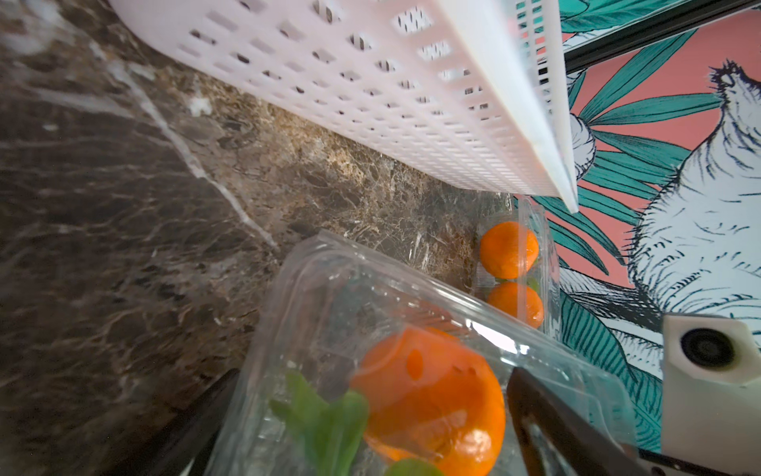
tool tip to the white perforated basket at pixel (x=437, y=80)	94 mm
the container at pixel (x=540, y=273) camera distance	306 mm
the orange at pixel (x=500, y=253) left/right of gripper	right
depth of the orange at pixel (x=500, y=253)	301 mm
